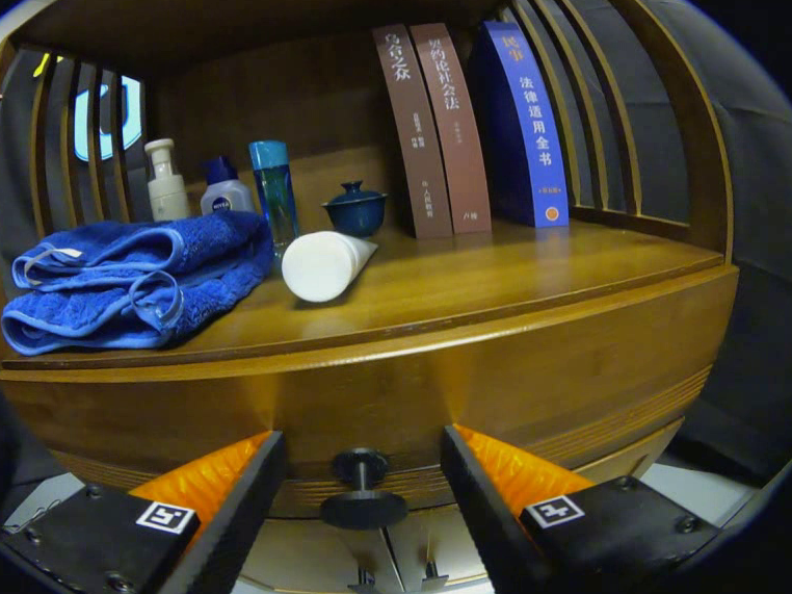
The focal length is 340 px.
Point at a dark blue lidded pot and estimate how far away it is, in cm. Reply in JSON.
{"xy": [354, 209], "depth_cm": 35.8}
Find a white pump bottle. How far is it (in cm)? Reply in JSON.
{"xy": [166, 182], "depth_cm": 31.9}
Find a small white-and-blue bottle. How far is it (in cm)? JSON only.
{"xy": [227, 188], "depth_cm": 34.9}
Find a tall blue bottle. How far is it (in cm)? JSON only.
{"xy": [273, 192], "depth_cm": 34.1}
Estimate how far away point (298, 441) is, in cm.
13.6
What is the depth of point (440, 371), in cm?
12.7
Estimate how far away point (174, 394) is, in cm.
12.8
